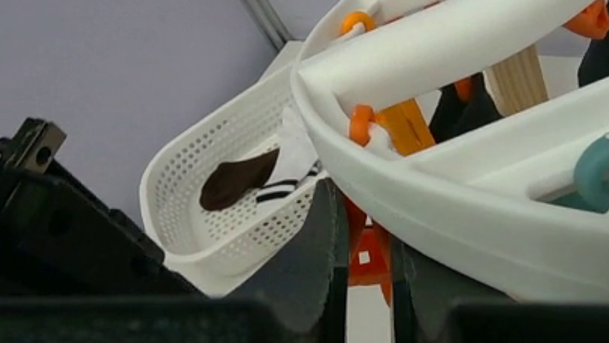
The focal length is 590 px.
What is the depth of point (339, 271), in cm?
9.3
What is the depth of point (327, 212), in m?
0.119
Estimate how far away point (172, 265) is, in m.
0.696
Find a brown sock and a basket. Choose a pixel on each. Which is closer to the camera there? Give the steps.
Brown sock: pixel (227, 184), depth ≈ 84.4 cm
Basket: pixel (217, 248), depth ≈ 66.7 cm
Compare the depths: 66.7 < 84.4
Closer to the camera: basket
